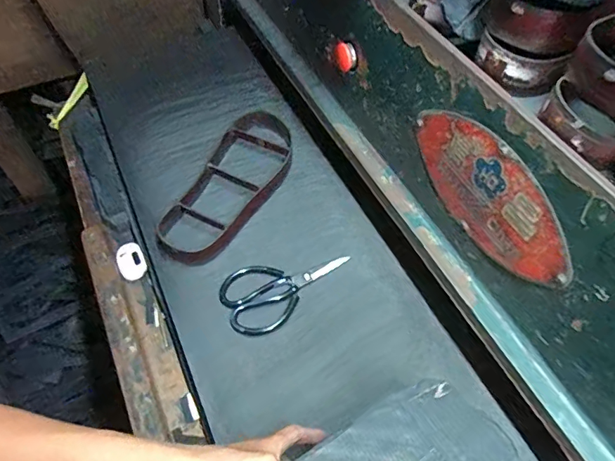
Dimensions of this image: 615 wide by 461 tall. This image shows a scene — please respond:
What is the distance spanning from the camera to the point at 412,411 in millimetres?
435

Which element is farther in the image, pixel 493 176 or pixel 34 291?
pixel 34 291

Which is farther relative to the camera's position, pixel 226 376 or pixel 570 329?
pixel 226 376

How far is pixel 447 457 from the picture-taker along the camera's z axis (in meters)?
0.408

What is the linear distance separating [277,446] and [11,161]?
1.274 m

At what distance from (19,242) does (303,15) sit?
1.125 meters

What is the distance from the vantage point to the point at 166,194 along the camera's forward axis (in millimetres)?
736

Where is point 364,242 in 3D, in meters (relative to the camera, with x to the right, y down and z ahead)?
(0.085, 0.018, 0.679)

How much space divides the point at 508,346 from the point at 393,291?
0.583 feet

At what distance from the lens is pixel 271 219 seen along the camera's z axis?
2.315 feet

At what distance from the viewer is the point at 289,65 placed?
81.4 centimetres

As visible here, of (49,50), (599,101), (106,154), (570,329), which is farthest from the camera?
(49,50)

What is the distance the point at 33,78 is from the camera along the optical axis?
3.889 ft

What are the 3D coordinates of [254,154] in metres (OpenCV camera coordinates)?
(-0.091, -0.130, 0.771)

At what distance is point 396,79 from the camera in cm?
55.2

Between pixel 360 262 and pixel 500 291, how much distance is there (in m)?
0.211

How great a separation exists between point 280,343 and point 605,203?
15.60 inches

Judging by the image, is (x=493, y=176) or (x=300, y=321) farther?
(x=300, y=321)

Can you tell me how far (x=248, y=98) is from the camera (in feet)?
2.801

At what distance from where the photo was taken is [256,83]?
875 mm

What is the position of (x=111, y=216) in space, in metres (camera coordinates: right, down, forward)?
(-0.330, -0.024, 0.761)

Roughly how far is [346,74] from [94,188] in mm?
476

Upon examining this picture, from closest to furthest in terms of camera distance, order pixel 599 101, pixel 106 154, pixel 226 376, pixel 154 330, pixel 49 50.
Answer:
pixel 599 101 → pixel 226 376 → pixel 154 330 → pixel 106 154 → pixel 49 50
